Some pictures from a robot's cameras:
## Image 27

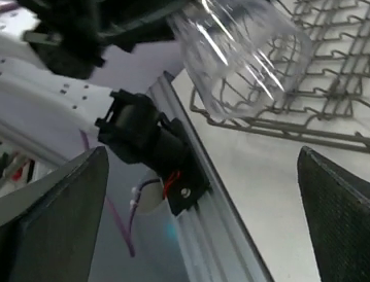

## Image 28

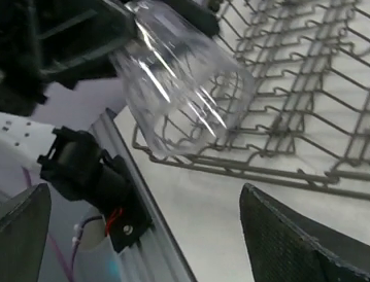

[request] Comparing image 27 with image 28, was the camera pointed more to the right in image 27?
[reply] No
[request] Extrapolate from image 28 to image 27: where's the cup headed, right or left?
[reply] Right
